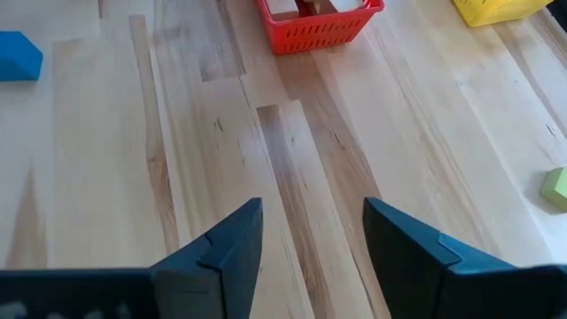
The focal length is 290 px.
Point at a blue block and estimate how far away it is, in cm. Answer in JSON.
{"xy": [18, 55], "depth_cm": 24.4}
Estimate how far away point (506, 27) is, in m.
0.357
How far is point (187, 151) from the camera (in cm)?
25.5
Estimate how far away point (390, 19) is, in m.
0.341
